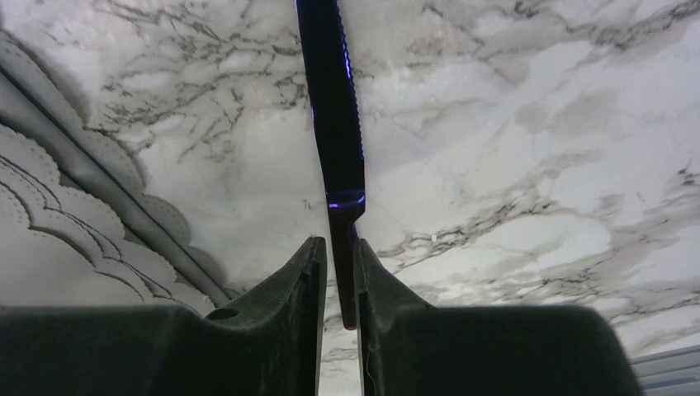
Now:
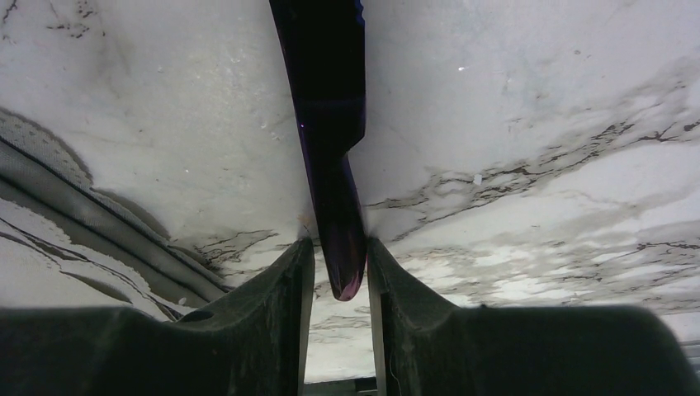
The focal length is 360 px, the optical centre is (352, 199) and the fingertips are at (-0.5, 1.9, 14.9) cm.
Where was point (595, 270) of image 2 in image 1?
[520, 301]
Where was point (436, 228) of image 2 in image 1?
[410, 271]
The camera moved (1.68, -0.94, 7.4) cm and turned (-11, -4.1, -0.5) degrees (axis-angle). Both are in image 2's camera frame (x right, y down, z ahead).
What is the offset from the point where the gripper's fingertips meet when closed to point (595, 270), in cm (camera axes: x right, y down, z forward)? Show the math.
Match in image 1: (520, 301)
Lens distortion: small
With the camera's turn undone = (520, 301) rotated by (11, 4.1, 0.5) degrees = (545, 233)
Parallax in x = 545 − 595 = -50 px
Pixels from centre = 545 − 352 = 193 px
Depth = (focal length × move right − pixels from centre × move ahead) / parallax = (360 × 1.68 − 193 × 7.4) / (-50) = (604.8 − 1428.2) / (-50) = -823.4 / (-50) = 16.5 cm
Right of the camera ≈ 11.3 cm
Down from the camera ≈ 3.3 cm
Offset = (right, down, depth) − fingertips = (11.3, 3.3, 16.5) − (-0.5, 1.9, 14.9) = (11.8, 1.4, 1.6) cm
Would the fingertips close on that exact spot? no
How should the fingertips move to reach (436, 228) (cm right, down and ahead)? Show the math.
Match in image 1: (410, 271)
Lens distortion: small
With the camera's turn undone = (410, 271) rotated by (11, 4.1, 0.5) degrees = (435, 202)
Parallax in y = 202 − 228 = -26 px
Pixels from centre = 202 − 199 = 3 px
Depth = (focal length × move down − pixels from centre × move ahead) / parallax = (360 × (-0.94) − 3 × 7.4) / (-26) = (-338.4 − 22.2) / (-26) = -360.6 / (-26) = 13.9 cm
Right of the camera = (x − centre x) × depth / focal length = (436 − 352) × 13.9 / 360 = 3.2 cm
Down from the camera = (y − centre y) × depth / focal length = (228 − 199) × 13.9 / 360 = 1.1 cm
Offset = (right, down, depth) − fingertips = (3.2, 1.1, 13.9) − (-0.5, 1.9, 14.9) = (3.7, -0.8, -1.0) cm
Would the fingertips close on that exact spot? maybe
